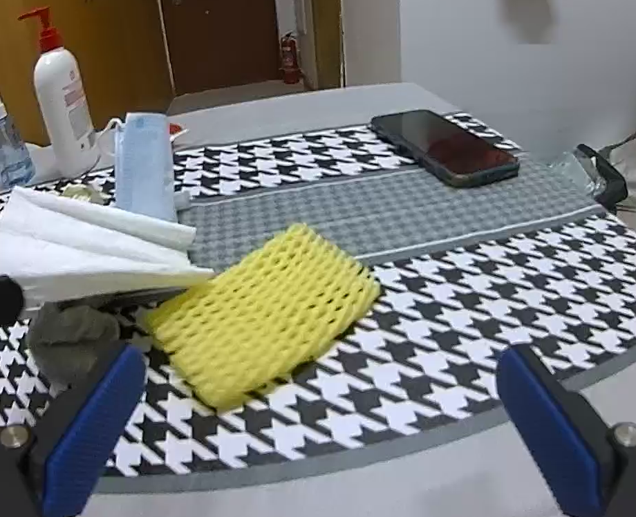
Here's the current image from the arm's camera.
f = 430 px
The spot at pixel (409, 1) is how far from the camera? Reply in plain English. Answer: Estimated at 114.7cm.
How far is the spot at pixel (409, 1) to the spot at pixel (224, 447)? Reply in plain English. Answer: 137.0cm or so.
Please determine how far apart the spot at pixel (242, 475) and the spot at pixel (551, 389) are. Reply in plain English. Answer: Roughly 12.3cm.
